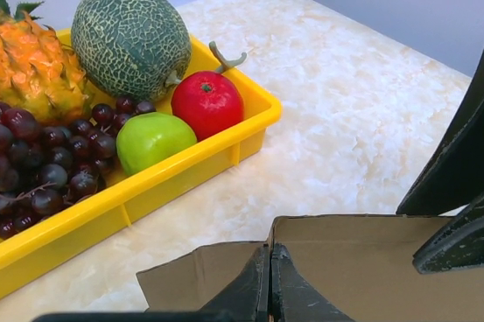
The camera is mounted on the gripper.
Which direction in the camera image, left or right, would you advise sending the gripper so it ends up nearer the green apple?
left
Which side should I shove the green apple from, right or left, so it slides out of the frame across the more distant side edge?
left
